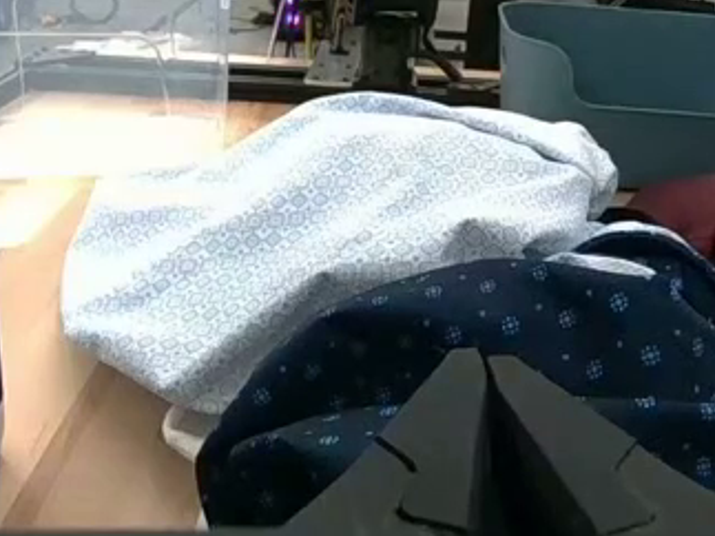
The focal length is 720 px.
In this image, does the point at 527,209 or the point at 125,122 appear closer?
the point at 527,209

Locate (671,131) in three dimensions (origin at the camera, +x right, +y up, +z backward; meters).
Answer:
(0.247, 0.107, -0.541)

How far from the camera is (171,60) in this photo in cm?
55.5

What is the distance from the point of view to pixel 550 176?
0.33m

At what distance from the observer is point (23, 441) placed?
30.3 centimetres

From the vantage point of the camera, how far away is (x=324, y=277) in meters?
0.31

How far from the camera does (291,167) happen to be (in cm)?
36.1

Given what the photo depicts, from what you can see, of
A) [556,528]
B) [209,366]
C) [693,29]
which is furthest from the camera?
[693,29]

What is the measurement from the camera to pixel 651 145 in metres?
0.55

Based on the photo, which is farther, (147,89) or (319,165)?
(147,89)

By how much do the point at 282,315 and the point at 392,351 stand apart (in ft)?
0.42

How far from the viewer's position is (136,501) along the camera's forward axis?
0.916 feet

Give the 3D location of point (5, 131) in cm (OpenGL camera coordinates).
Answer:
(-24.8, 9.7, -52.9)

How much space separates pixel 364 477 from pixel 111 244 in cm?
35.4

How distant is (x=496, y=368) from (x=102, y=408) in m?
0.26

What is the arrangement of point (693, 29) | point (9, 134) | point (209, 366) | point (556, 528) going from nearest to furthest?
point (556, 528), point (209, 366), point (9, 134), point (693, 29)

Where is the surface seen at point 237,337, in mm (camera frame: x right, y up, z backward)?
(-50, -29, -311)

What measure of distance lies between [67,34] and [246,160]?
22.5cm

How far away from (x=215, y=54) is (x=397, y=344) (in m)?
0.43

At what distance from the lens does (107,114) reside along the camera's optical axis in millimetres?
561

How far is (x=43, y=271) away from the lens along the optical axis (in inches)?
15.56

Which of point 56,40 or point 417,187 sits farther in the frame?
point 56,40

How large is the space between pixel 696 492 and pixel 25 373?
326 mm
